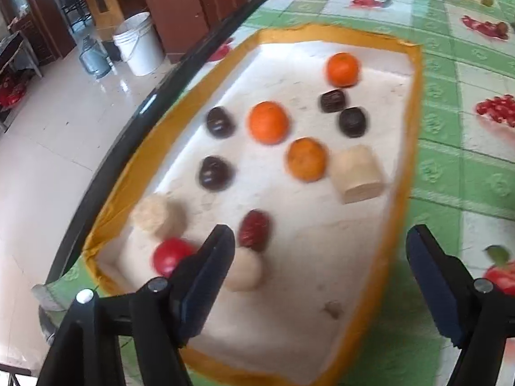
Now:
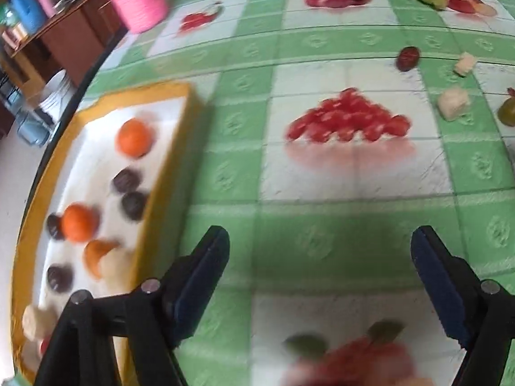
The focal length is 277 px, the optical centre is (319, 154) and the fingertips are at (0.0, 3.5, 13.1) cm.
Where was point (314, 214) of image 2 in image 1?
[499, 166]
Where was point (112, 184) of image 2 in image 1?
[316, 100]
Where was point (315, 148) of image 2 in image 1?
[495, 125]
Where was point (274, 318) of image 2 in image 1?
[476, 230]
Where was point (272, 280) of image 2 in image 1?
[474, 203]
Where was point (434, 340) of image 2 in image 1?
out of view
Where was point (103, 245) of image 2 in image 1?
[320, 147]
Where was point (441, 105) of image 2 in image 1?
out of view
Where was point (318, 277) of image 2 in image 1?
[502, 207]
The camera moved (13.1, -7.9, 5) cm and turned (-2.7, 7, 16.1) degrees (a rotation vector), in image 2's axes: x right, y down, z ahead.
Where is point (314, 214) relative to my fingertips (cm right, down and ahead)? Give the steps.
In image 1: (499, 166)
Lens distortion: too large to triangulate
Depth by eye ≈ 17.5 cm
Right of the camera = (x − centre x) × depth ÷ focal length = (314 − 319) × 17.5 ÷ 277 = -0.3 cm
Down from the camera = (y − centre y) × depth ÷ focal length = (214 − 154) × 17.5 ÷ 277 = 3.8 cm
Offset = (right, down, depth) − fingertips = (-0.3, 3.8, 17.5) − (0.0, 3.5, 13.1) = (-0.3, 0.3, 4.4) cm
Would closing now pinch that exact spot? no
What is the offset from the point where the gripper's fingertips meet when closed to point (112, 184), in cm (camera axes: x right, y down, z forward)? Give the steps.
In image 1: (316, 100)
Lens distortion: too large to triangulate
Depth by eye ≈ 18.5 cm
Right of the camera ≈ -17.4 cm
Down from the camera ≈ 2.5 cm
Offset = (right, down, depth) − fingertips = (-17.4, 2.5, 18.5) − (0.0, 3.5, 13.1) = (-17.4, -1.0, 5.4) cm
Would closing now pinch that exact spot? no
